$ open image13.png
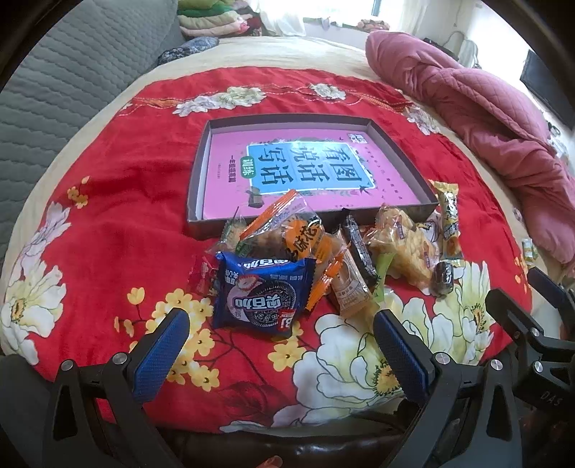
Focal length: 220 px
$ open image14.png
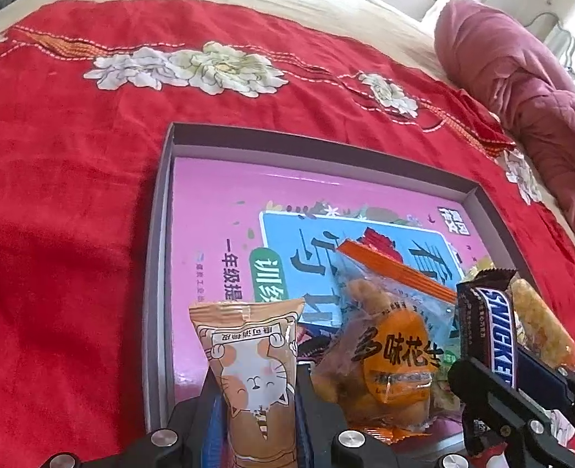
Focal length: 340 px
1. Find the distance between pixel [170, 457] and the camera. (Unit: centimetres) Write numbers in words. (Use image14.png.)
Six centimetres.
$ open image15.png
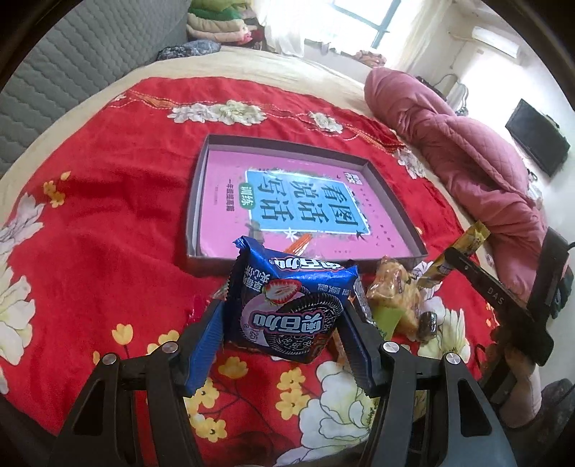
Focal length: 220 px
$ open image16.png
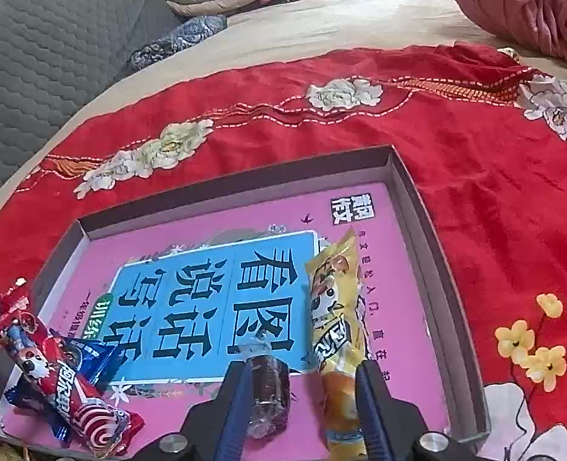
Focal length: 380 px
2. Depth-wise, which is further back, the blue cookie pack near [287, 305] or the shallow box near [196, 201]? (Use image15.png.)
The shallow box.
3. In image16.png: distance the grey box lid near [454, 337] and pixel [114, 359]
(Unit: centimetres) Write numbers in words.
Twenty centimetres.
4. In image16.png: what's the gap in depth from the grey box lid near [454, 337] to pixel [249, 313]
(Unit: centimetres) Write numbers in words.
Seven centimetres.
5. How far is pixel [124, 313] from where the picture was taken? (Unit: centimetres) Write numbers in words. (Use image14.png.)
Fifteen centimetres.
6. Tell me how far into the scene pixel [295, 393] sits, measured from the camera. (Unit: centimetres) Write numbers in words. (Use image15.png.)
Fifteen centimetres.
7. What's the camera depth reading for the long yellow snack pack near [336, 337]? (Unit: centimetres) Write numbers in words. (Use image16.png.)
Sixteen centimetres.
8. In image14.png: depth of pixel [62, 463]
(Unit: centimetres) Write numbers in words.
Five centimetres.
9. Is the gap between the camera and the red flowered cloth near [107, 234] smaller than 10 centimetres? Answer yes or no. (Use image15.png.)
No.
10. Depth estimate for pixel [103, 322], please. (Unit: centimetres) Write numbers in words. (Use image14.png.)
Fourteen centimetres.
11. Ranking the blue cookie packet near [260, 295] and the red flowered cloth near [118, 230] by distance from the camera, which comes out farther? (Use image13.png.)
The red flowered cloth.
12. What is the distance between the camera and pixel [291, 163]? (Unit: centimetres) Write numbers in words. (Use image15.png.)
Thirty-five centimetres.
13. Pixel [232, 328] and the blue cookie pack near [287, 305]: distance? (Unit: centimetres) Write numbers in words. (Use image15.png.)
Three centimetres.
